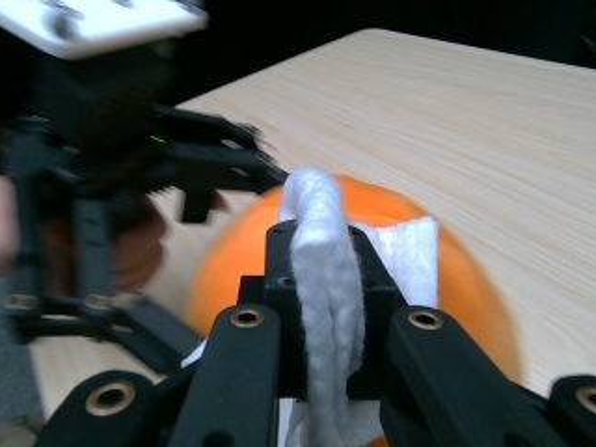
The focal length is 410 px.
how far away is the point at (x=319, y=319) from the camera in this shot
Around 7.6 cm.
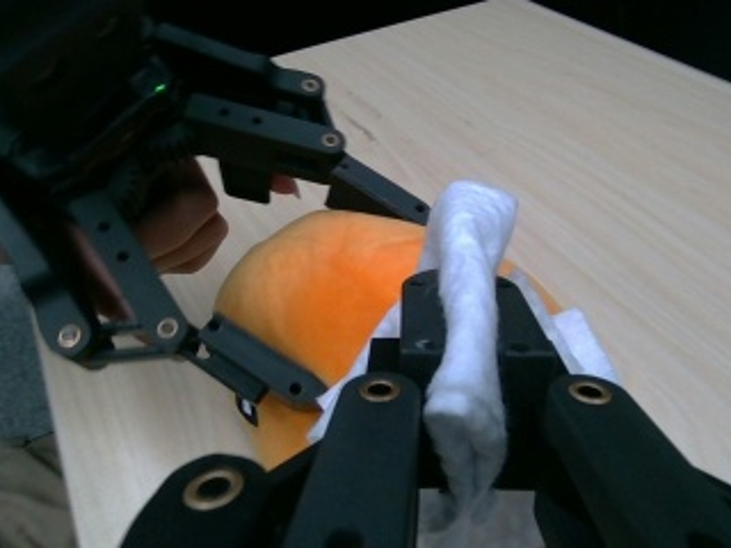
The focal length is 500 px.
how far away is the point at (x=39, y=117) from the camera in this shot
Around 13.7 cm.
